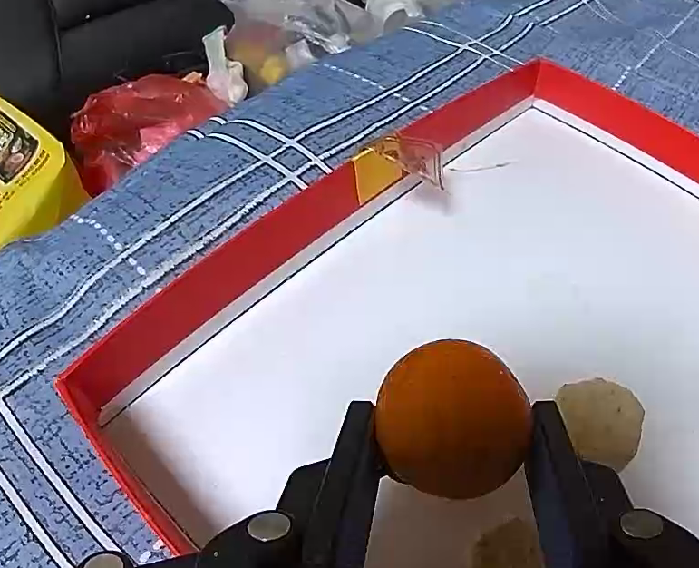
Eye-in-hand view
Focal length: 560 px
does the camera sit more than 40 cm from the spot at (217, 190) no
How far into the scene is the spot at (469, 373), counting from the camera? The depth is 10.2 cm.
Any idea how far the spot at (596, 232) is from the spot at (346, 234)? It's about 10.2 cm.
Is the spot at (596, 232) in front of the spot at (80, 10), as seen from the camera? yes
